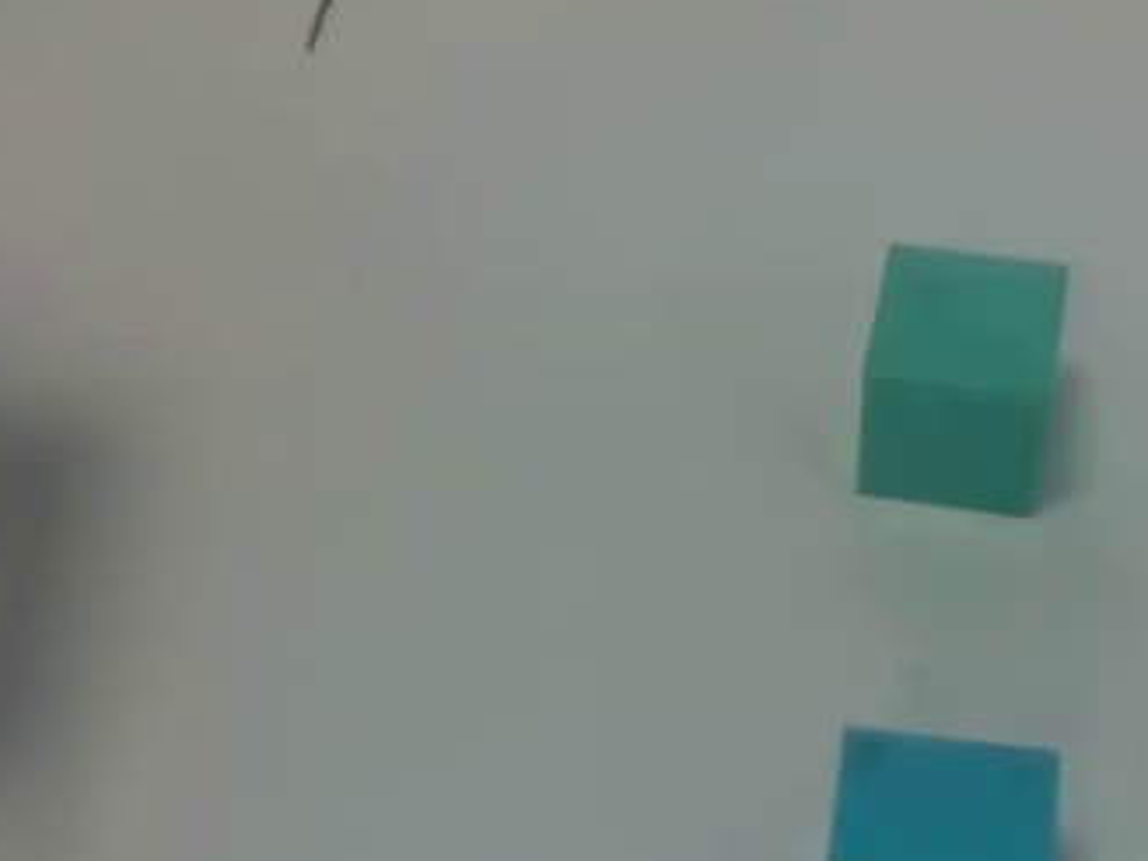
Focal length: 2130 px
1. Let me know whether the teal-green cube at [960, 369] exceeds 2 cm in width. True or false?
True
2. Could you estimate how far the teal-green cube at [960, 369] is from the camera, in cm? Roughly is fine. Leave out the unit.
47
